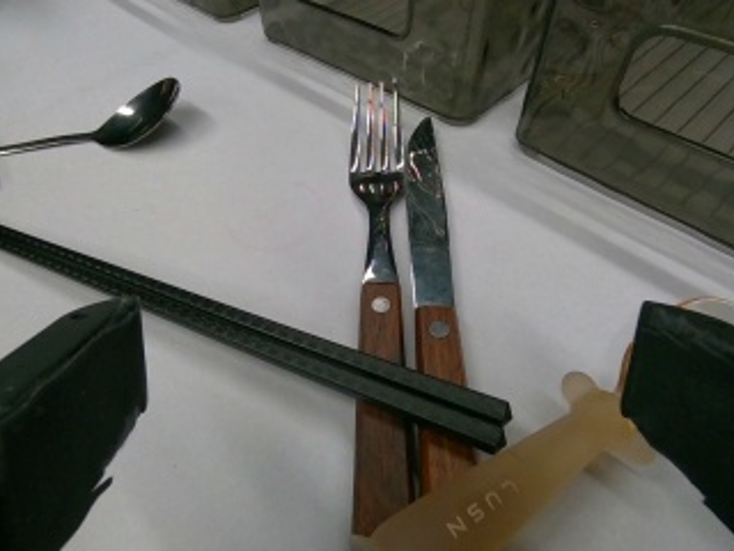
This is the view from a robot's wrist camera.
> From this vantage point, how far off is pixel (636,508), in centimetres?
about 12.8 cm
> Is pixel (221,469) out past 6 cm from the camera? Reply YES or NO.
YES
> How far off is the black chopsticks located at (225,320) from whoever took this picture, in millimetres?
about 156 mm
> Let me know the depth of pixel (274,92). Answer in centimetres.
about 25.6 cm
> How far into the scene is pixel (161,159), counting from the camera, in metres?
about 0.224 m
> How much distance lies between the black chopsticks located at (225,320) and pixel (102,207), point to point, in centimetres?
about 9.4 cm
